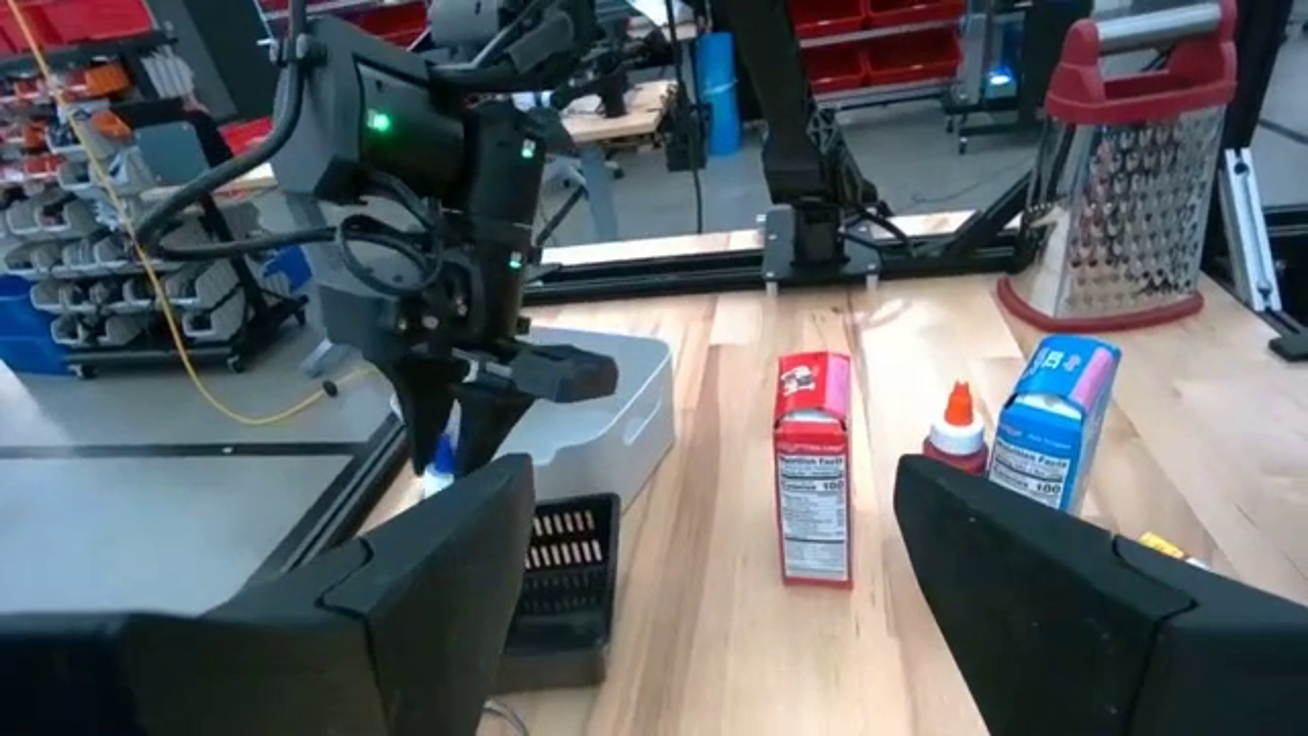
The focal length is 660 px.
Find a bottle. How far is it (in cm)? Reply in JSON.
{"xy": [955, 440], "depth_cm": 35.8}
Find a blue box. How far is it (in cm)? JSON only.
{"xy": [1055, 407], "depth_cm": 31.3}
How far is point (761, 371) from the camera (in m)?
0.610
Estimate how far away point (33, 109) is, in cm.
226.2
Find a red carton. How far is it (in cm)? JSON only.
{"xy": [810, 418], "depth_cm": 33.9}
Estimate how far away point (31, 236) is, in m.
2.515
